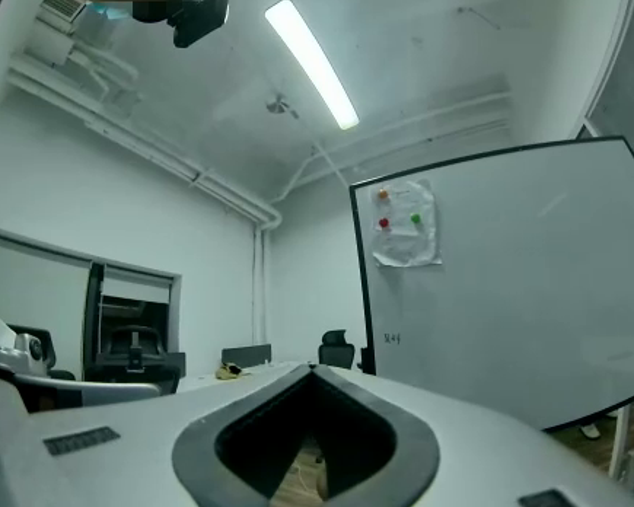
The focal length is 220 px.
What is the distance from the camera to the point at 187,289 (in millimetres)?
2114

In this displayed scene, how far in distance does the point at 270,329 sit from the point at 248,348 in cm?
54.7

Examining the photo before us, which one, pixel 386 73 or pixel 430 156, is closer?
pixel 386 73

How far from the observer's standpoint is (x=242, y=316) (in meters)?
2.65

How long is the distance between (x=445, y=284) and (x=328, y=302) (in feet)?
7.22

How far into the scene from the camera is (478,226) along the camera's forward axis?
572mm

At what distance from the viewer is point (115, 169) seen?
5.354 feet

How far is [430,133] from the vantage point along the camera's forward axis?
243.5cm

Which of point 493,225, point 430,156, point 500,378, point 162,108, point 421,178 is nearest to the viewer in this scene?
point 500,378

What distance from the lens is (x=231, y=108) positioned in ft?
7.02

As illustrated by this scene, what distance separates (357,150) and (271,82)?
135.0 centimetres

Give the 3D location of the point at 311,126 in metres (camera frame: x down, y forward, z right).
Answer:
(-1.569, 2.519, -0.067)

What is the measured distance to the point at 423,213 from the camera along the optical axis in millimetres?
654

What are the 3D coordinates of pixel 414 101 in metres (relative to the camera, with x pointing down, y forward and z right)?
(-1.812, 2.227, 1.156)

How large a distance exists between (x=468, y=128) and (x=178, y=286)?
153.05 inches

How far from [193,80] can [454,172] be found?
8.200 feet

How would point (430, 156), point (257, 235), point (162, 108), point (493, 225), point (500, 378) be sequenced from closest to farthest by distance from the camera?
point (500, 378)
point (493, 225)
point (162, 108)
point (430, 156)
point (257, 235)

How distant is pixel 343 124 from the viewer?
179.7 cm

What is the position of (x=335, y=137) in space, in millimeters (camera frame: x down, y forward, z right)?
(-1517, 2716, 250)

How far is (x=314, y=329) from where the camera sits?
105.32 inches

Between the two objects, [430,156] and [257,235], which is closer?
[430,156]

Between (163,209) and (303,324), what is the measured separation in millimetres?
2130

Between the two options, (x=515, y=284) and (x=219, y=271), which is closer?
(x=515, y=284)
